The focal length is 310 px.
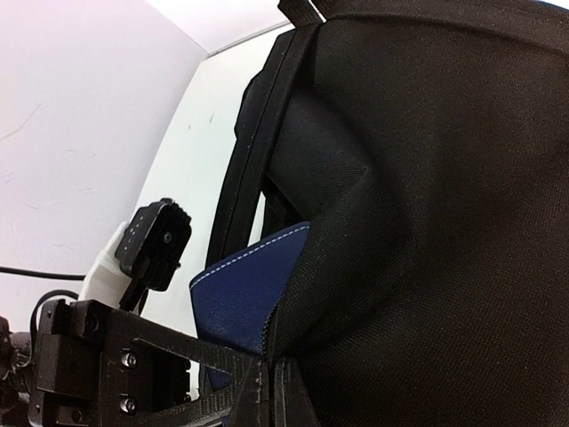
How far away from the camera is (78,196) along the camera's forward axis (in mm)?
477

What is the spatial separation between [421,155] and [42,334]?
197mm

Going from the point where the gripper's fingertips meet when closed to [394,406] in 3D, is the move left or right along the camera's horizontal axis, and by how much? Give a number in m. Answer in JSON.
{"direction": "right", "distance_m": 0.039}

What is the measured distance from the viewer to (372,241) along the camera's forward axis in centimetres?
11.7

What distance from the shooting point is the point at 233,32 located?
1.906 feet

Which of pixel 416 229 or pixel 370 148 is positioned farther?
pixel 370 148

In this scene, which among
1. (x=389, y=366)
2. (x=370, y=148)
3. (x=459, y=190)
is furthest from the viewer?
(x=370, y=148)

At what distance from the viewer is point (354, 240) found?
116 millimetres

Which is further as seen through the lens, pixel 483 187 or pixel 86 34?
pixel 86 34

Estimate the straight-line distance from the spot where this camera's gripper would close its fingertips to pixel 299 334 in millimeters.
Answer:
13

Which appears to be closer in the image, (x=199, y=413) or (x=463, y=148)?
(x=199, y=413)

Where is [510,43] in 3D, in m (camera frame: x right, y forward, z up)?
(0.146, 0.132, 0.107)

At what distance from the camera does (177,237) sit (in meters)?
0.185

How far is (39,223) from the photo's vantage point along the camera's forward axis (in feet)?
1.383

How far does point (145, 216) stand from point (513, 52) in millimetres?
247

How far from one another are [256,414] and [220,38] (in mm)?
716

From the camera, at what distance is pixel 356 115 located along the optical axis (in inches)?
6.54

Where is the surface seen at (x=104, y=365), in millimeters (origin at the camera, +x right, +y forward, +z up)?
(-77, 109, -67)

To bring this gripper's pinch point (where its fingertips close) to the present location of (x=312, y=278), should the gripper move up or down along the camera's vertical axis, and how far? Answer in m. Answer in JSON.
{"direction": "up", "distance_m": 0.028}

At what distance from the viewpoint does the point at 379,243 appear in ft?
0.384

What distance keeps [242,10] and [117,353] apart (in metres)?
0.614

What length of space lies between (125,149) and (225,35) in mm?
330

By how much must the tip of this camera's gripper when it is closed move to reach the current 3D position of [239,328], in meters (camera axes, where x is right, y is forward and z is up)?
(-0.018, 0.026, 0.004)

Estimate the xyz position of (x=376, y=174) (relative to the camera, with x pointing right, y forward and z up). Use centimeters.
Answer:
(4.6, 13.6, 1.8)

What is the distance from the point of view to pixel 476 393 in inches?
3.13

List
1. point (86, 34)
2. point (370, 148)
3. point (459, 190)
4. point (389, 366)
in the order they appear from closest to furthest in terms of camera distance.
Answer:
point (389, 366) → point (459, 190) → point (370, 148) → point (86, 34)

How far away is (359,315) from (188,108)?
0.565 metres
